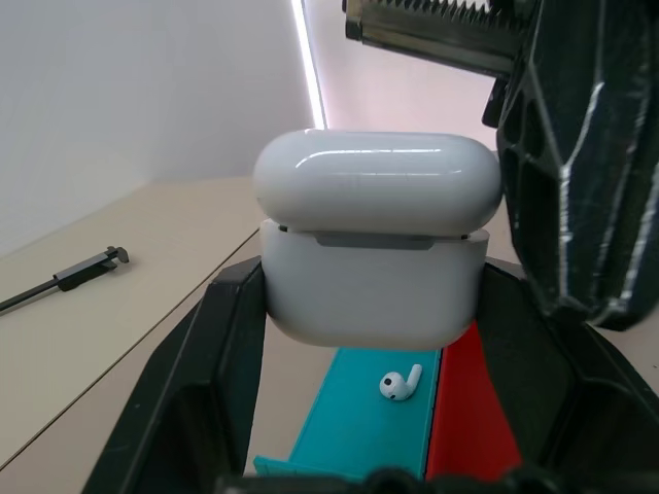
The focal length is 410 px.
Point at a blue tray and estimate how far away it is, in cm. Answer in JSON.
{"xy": [357, 432], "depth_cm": 20.6}
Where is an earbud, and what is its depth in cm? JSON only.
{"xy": [394, 388], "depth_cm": 21.7}
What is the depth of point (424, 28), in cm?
9.7
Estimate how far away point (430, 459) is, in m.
0.155
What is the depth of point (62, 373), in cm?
29.1
